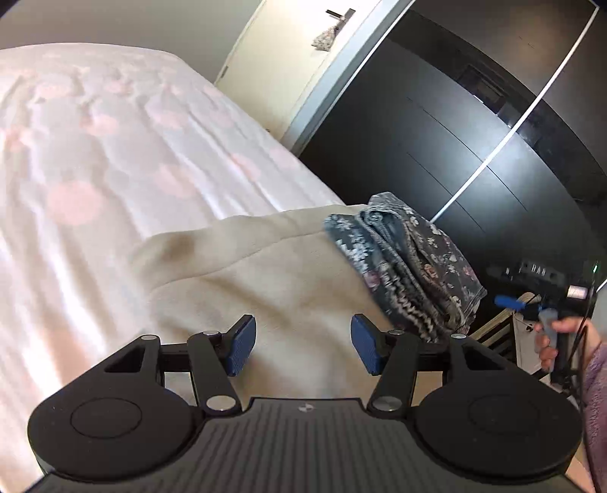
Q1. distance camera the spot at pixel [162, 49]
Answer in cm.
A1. About 126.5 centimeters

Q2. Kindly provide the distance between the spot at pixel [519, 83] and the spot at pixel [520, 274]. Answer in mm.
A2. About 1201 millimeters

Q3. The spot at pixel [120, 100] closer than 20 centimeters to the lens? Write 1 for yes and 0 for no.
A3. 0

